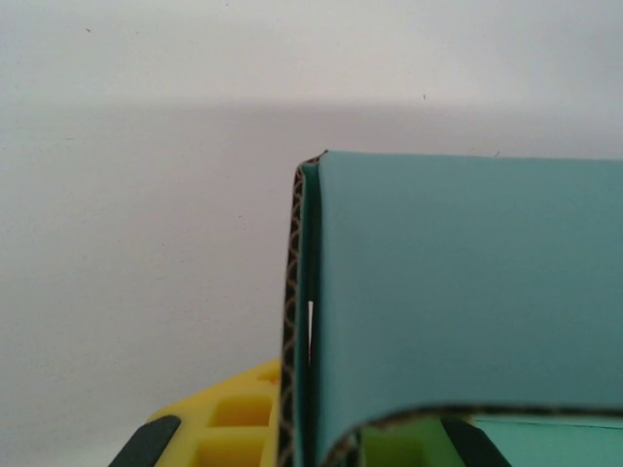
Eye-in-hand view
Could you check which is nearer to the camera, the spot at pixel column 30, row 54 or the spot at pixel column 56, row 353?
The spot at pixel column 56, row 353
At what distance from the camera does the spot at pixel column 181, row 171 appear?
Approximately 0.181 m
In the actual world, the spot at pixel column 342, row 133 is how far from the spot at pixel column 45, row 21?
Approximately 0.162 m
What is the true 3D distance from the spot at pixel column 30, row 54 to the spot at pixel column 56, row 353?
Approximately 0.142 m
Can you measure the spot at pixel column 101, row 223 to the spot at pixel column 181, row 171?
Approximately 0.042 m
Tell me the distance from the viewpoint to the spot at pixel column 357, row 23.
Approximately 0.253 m
Depth reading at the spot at pixel column 101, row 223?
Approximately 0.163 m
